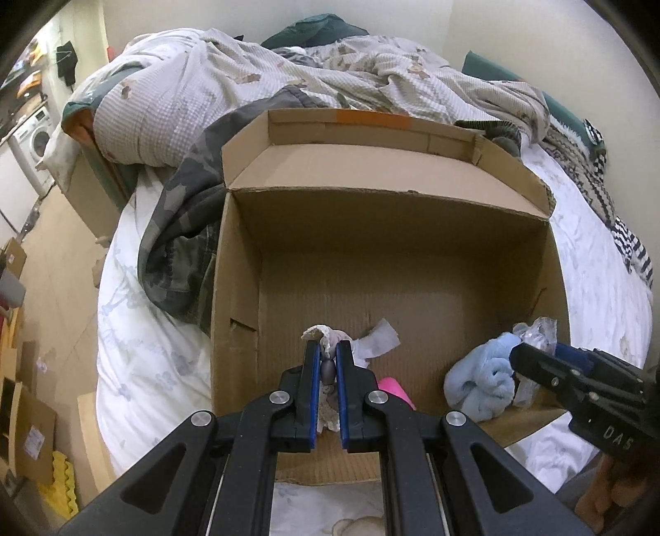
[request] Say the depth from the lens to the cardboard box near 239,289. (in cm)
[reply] 17.9 cm.
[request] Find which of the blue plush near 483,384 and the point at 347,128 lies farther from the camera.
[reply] The point at 347,128.
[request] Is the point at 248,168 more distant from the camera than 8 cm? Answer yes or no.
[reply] Yes.
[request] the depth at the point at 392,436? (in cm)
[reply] 6.1 cm.
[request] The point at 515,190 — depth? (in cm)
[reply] 21.8 cm.
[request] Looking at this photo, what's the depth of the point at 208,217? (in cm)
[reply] 24.5 cm.
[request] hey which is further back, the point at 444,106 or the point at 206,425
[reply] The point at 444,106.
